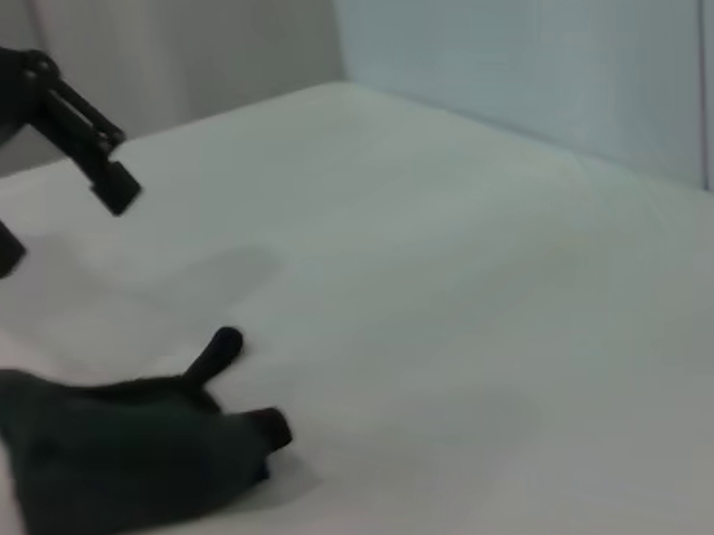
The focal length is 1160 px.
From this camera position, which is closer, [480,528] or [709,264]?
[480,528]

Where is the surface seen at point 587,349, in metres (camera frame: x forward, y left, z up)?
(0.506, -0.101, -0.036)

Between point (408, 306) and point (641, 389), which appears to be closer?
point (641, 389)

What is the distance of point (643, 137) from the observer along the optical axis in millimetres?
675

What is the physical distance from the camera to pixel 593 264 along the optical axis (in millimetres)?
581

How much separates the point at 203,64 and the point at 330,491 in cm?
103.4

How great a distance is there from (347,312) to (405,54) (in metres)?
0.34

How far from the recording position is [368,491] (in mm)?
438

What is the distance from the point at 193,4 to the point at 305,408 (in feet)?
3.15

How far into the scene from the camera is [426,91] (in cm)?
85.4

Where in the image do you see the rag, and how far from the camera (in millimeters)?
[120,449], 436 millimeters

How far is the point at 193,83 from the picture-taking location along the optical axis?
1.44 m

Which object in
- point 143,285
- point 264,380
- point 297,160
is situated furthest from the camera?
point 297,160

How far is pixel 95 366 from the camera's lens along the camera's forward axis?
55.9cm

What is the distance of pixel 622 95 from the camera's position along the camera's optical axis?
67.8 cm

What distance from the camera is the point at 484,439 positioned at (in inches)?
18.01

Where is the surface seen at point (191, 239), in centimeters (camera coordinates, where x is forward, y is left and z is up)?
(68.1, 9.5, 1.6)

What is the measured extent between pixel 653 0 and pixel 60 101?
13.05 inches
